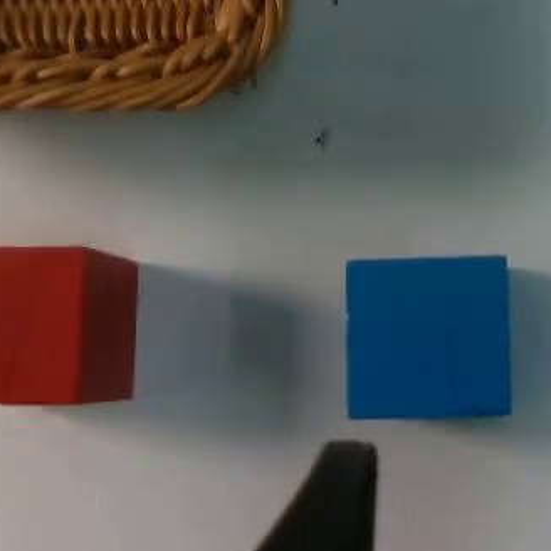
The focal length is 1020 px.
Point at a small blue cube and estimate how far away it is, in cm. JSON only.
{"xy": [427, 318], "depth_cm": 30.9}
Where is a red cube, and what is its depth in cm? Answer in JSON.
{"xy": [27, 323], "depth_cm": 31.6}
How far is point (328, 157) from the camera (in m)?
0.370
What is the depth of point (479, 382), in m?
0.306
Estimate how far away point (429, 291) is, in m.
0.311
